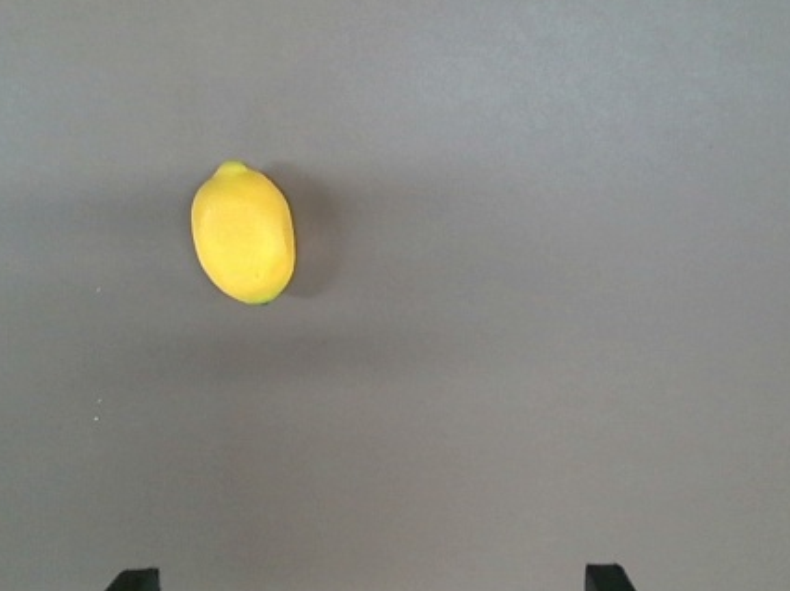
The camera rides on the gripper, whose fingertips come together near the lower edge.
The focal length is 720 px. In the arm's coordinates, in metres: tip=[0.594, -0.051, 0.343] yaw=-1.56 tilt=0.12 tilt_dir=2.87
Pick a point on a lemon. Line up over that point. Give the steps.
Lemon: at (244, 244)
Going straight down, the gripper lands at: (416, 288)
Gap right in the image ≈ -0.102 m
Gap up in the image ≈ 0.039 m
Image right, in the arm's axes = (cos(yaw), sin(yaw)) = (cos(-1.56), sin(-1.56)) = (0.011, -1.000)
Image up, in the arm's axes = (-sin(yaw), cos(yaw)) = (1.000, 0.011)
Move = gap right · image right + gap up · image up = -0.102 · (0.011, -1.000) + 0.039 · (1.000, 0.011) = (0.038, 0.102) m
Goal = tip + move = (0.594, -0.051) + (0.038, 0.102) = (0.632, 0.051) m
Length of the move = √(0.038² + 0.102²) = 0.109 m
Lined up already (within 0.02 m)? 0.109 ≥ 0.02, so no
